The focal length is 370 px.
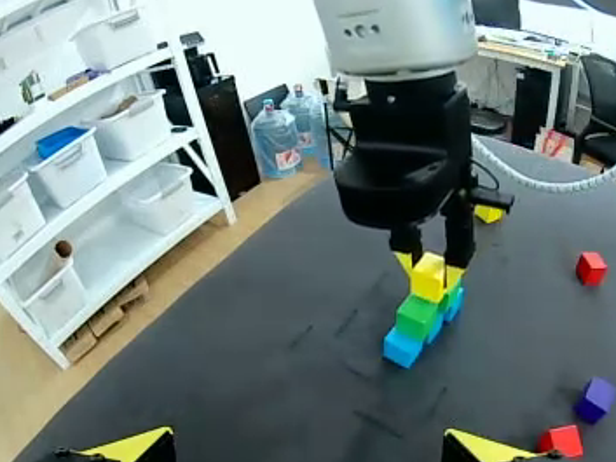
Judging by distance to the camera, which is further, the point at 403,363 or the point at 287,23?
the point at 287,23

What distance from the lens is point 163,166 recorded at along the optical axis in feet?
5.646

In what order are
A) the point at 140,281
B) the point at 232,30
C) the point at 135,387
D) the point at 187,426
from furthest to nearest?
the point at 232,30 > the point at 140,281 > the point at 135,387 > the point at 187,426

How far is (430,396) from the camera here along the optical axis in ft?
1.017

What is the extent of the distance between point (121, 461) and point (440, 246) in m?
0.469

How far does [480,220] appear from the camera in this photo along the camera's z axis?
512mm

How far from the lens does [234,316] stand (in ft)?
1.415

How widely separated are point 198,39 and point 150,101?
620mm

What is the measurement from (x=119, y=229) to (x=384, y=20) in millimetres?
1891

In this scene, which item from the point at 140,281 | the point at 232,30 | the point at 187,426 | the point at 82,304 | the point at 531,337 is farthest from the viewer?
the point at 232,30

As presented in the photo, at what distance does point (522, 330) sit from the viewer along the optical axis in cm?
34.9

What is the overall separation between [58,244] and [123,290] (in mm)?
438

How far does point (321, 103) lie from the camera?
2.046 metres

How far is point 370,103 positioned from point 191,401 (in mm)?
329

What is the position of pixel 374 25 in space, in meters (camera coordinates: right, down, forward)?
(0.035, -0.113, 0.175)

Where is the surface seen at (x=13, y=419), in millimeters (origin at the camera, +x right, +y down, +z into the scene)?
(-1341, 759, 1084)

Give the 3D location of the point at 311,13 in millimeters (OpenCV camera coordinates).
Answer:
(26, -1640, 2391)

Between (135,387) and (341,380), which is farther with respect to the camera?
(135,387)

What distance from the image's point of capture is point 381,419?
30.1 cm

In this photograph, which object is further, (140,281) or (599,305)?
(140,281)

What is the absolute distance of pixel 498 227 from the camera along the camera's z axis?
19.46 inches

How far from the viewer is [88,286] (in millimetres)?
1435

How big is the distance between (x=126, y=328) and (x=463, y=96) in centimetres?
159.4
